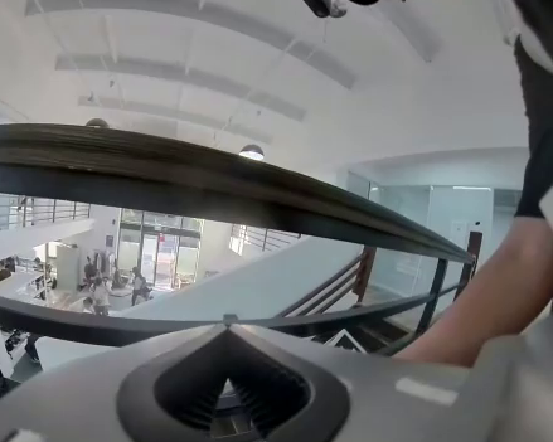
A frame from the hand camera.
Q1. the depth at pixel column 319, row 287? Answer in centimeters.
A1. 232.1cm.

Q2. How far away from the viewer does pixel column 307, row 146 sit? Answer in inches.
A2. 164.0in.

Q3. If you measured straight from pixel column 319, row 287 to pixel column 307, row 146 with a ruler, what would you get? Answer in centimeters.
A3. 304.6cm.

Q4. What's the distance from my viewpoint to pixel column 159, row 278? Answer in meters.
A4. 6.678m.

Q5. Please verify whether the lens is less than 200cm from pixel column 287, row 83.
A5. No.

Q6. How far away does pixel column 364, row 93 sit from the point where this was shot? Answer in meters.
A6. 2.921m.

